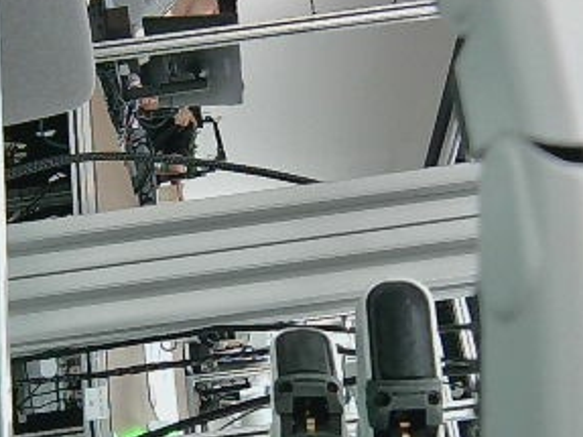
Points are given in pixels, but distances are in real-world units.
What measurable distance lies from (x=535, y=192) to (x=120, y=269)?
394 mm

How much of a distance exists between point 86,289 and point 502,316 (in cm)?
39.6

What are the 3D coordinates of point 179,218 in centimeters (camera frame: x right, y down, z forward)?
(-5.6, 0.0, 47.2)

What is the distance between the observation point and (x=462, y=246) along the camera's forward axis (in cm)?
47.4

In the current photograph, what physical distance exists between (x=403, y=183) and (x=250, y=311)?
10.1cm

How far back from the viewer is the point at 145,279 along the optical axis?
1.502 feet

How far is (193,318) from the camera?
0.455m

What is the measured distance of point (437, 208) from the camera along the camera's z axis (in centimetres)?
47.6

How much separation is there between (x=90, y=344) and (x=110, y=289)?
33 millimetres

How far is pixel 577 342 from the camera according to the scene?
74 mm

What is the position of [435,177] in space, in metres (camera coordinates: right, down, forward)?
(0.072, -0.020, 0.483)

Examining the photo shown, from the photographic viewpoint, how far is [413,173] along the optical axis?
486mm

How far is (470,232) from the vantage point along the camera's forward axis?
47.5 centimetres

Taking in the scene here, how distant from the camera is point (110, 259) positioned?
1.517ft

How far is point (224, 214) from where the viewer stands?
47.2 centimetres

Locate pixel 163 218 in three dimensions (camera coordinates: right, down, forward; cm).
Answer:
(-6.4, 0.0, 47.2)
